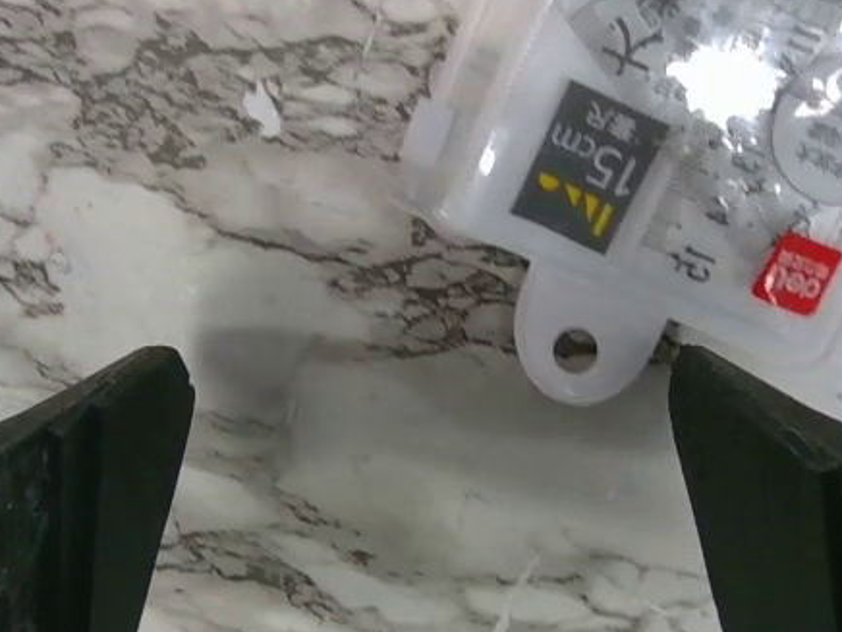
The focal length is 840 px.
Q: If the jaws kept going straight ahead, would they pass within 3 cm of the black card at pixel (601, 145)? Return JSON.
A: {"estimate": false}
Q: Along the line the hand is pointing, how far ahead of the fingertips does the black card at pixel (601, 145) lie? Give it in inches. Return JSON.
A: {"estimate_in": 1.0}
